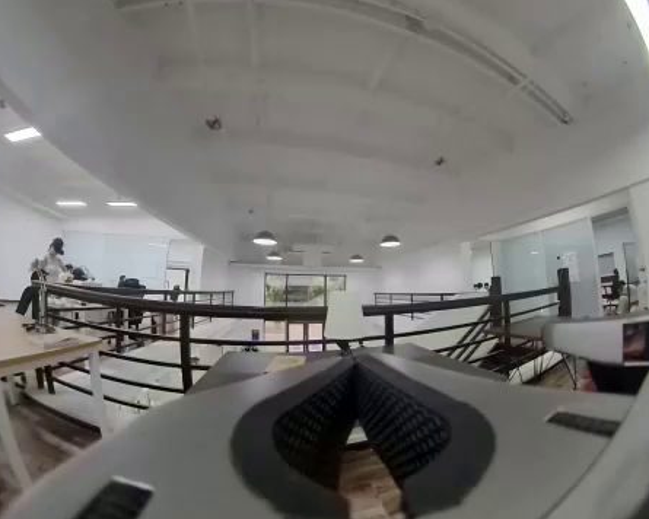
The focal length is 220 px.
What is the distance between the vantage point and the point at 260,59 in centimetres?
181.8

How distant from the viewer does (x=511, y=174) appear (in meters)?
2.982

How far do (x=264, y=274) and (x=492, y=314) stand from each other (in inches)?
218.81

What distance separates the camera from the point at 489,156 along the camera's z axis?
124.49 inches

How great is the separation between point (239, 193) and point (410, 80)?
12.195 ft

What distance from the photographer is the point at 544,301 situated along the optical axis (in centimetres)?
334.5

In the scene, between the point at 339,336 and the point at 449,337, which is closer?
the point at 339,336

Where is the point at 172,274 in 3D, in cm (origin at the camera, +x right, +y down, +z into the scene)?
(-378.1, 40.7, 498.7)

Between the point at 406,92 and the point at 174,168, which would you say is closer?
the point at 406,92

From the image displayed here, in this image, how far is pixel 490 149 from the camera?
2965mm

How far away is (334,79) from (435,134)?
5.927ft

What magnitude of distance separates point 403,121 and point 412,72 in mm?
857

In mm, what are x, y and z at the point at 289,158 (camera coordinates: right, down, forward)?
(-633, -1768, 3623)

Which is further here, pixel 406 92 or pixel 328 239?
pixel 328 239

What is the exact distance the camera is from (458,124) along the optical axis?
257.0 centimetres

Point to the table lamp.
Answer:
(346, 317)

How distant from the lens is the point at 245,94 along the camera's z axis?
7.531 feet

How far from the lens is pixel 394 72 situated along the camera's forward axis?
75.39 inches
